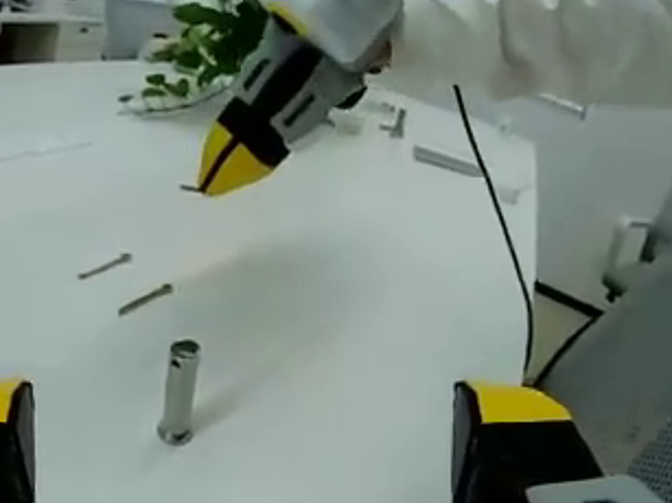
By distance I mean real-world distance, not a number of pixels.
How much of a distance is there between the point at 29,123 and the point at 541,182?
2232mm

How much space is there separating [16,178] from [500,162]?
3.416 ft

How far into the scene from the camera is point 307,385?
0.285 meters

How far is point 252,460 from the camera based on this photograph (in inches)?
8.78

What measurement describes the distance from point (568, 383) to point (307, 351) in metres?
0.196

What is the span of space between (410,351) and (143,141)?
0.479 m

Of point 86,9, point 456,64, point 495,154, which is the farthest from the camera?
point 86,9

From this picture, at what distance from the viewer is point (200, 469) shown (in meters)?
0.207

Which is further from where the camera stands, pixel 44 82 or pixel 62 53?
pixel 62 53

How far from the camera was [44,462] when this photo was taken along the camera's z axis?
0.173 m

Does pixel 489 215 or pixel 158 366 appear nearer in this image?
pixel 158 366

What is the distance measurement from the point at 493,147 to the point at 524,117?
1.064m

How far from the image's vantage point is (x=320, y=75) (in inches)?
10.83

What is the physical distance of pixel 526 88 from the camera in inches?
12.00

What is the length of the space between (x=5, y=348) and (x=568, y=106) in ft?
7.788

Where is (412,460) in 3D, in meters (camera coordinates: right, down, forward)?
(0.050, 0.123, 0.252)

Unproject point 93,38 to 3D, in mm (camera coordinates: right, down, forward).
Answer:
(-1604, -1433, 2553)

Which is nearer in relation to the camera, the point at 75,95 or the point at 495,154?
the point at 75,95

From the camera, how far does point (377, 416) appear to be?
10.92 inches

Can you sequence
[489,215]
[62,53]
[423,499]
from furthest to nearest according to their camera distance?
[62,53] → [489,215] → [423,499]

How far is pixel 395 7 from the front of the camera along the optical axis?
0.232 meters

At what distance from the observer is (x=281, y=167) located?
64.9 centimetres

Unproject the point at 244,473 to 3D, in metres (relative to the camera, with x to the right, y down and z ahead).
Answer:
(-0.041, 0.115, 0.214)
